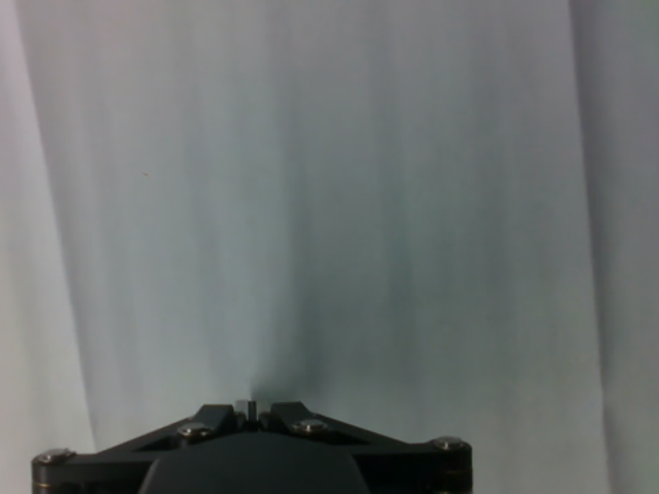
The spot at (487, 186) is 0 millimeters above the table.
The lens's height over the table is 260 millimeters.
